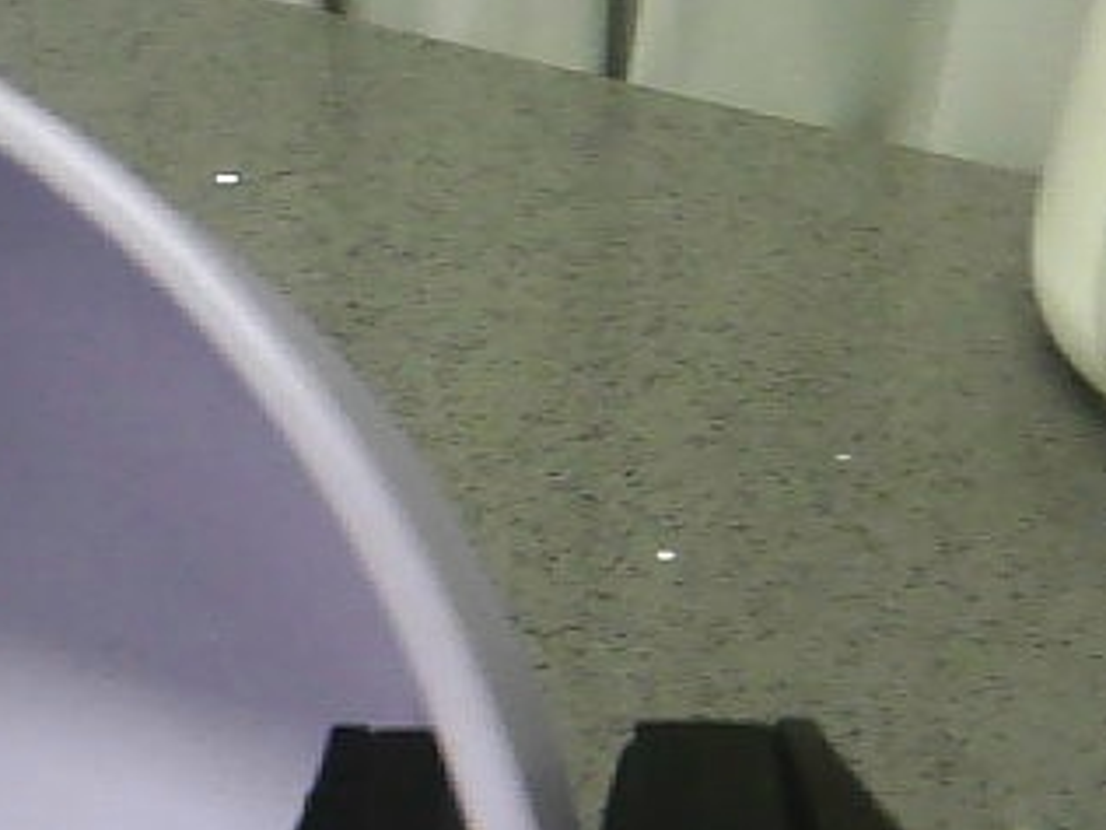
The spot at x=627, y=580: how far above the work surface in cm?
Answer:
0.0 cm
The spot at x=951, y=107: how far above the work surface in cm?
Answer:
1.7 cm
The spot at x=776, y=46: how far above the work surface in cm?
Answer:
2.8 cm
